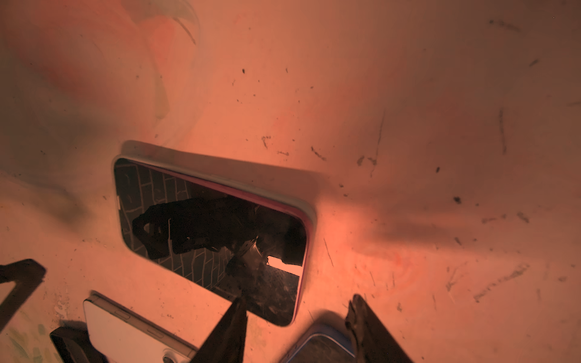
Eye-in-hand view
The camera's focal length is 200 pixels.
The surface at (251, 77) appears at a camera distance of 111 mm.
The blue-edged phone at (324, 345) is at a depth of 132 mm.
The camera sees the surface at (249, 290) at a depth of 141 mm.
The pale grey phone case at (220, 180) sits 133 mm from the camera.
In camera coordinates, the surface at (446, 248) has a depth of 104 mm.
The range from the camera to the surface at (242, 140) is 122 mm.
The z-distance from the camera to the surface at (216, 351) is 66 mm.
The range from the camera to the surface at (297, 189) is 120 mm.
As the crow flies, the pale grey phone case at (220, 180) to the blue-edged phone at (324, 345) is 120 mm.
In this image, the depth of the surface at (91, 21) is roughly 130 mm.
